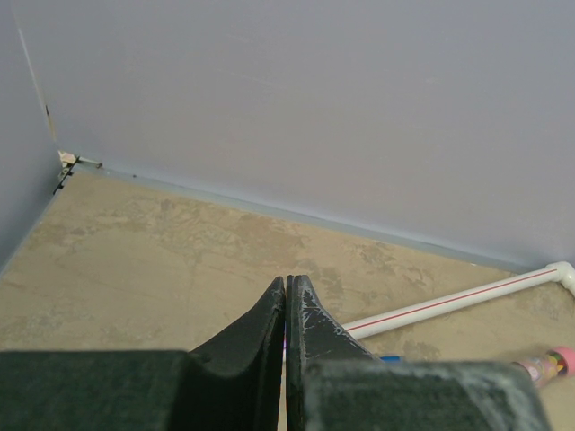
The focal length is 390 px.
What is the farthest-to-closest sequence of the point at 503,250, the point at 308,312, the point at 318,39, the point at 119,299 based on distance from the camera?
the point at 503,250 > the point at 119,299 > the point at 318,39 > the point at 308,312

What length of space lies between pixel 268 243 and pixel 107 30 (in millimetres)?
348

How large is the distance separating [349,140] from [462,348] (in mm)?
355

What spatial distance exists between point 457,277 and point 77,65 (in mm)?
648

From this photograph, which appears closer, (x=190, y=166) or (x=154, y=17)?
(x=154, y=17)

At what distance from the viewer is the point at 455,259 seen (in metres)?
0.669

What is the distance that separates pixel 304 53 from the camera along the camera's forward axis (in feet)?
1.469

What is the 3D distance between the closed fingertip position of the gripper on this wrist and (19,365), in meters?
0.118

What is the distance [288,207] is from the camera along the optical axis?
2.146 feet

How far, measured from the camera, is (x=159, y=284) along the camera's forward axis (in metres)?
0.530

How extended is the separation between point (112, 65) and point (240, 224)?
278 mm

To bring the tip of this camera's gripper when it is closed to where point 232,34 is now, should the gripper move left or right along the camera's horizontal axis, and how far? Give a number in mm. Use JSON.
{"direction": "left", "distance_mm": 65}

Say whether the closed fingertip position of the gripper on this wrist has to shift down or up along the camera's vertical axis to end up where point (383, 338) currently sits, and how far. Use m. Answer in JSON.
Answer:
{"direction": "down", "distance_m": 0.152}

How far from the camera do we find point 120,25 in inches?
17.96

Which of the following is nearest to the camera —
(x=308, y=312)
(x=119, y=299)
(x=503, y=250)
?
(x=308, y=312)

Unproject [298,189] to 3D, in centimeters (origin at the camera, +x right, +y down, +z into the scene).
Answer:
(1.9, -4.1, 62.3)

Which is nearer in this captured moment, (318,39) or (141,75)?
(318,39)

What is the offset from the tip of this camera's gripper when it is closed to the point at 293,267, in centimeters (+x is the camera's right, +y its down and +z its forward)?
(0.7, 5.2, 44.3)

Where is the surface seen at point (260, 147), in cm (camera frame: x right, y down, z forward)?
(-3.9, -9.8, 56.7)

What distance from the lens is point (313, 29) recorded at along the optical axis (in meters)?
0.424

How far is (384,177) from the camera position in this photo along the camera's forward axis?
0.577m

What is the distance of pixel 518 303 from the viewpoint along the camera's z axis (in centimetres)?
63.8

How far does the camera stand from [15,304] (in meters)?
0.478

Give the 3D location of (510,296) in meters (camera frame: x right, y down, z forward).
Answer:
(0.390, 0.142, 0.643)

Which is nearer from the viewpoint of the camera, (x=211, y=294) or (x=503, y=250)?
(x=211, y=294)

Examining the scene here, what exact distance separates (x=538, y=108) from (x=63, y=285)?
63.4 cm

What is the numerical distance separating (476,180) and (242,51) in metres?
0.377
